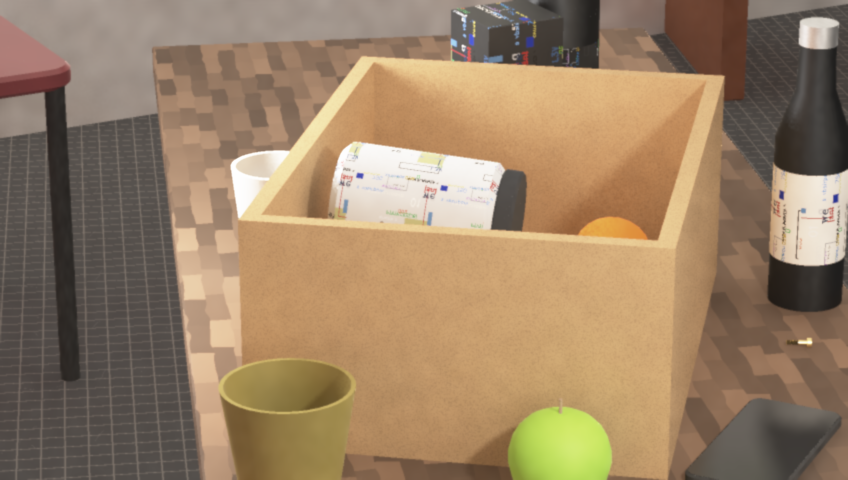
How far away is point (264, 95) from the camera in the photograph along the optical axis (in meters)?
2.577

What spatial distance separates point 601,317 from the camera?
171.6cm

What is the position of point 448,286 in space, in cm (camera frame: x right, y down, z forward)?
(1.7, 3.2, 172.9)

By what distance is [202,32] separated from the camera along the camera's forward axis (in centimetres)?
475.0

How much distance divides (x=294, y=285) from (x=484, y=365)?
142 mm

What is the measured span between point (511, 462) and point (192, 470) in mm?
1674

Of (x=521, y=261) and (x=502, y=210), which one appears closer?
(x=521, y=261)

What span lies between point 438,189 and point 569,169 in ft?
0.895

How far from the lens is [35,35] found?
180.76 inches

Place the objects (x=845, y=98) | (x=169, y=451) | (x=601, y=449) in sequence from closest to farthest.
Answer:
(x=601, y=449) < (x=169, y=451) < (x=845, y=98)

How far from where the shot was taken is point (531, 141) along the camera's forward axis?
6.867ft

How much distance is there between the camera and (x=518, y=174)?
186.3cm

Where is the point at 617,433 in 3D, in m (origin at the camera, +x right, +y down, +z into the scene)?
(0.133, 0.133, 1.743)

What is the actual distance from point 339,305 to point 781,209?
43.8cm

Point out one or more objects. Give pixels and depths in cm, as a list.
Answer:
- bottle [810,181]: 199.4 cm

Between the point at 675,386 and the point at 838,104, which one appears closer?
the point at 675,386

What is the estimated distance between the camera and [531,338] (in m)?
1.731

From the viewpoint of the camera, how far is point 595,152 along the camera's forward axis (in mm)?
2086
